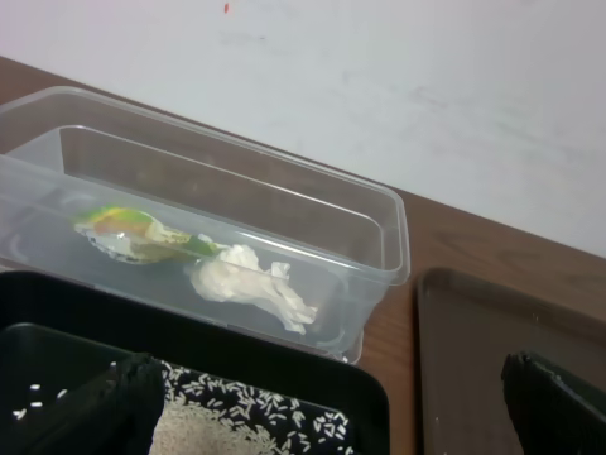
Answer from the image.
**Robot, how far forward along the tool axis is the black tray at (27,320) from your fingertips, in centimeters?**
14.5 cm

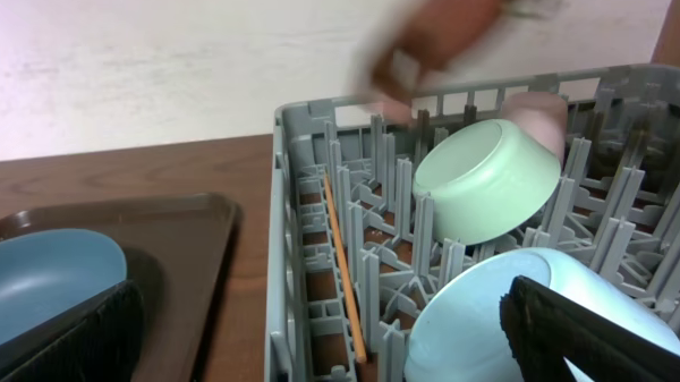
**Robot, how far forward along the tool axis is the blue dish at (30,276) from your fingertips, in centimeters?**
19.7 cm

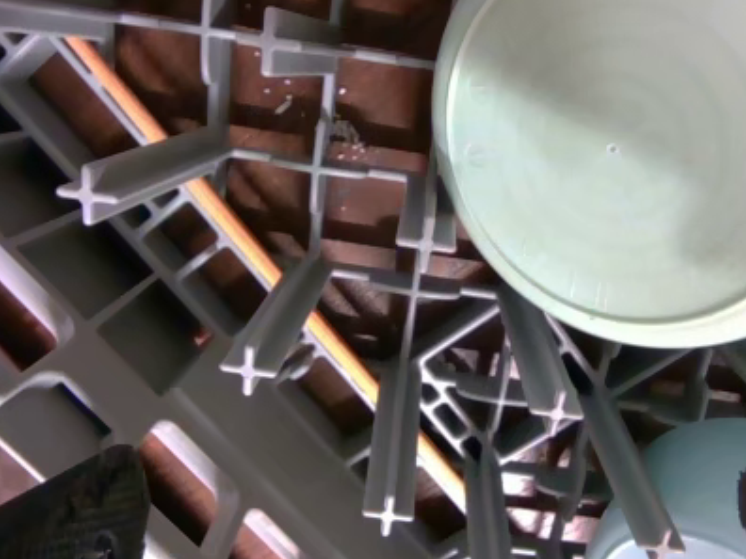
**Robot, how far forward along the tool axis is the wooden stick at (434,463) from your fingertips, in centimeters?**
11.6 cm

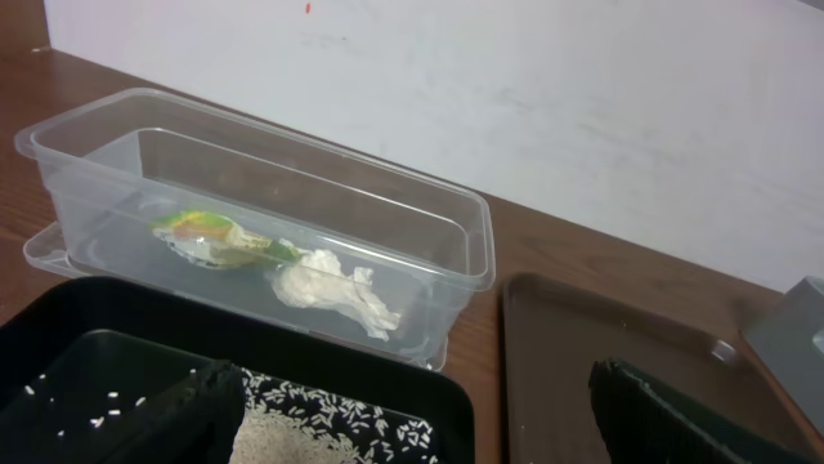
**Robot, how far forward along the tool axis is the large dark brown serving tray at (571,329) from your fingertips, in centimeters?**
26.7 cm

